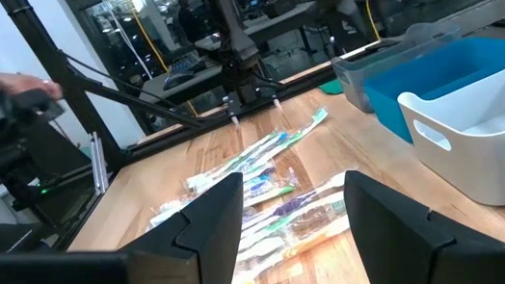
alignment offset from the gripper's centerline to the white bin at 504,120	right: 11 in, down: 3 in
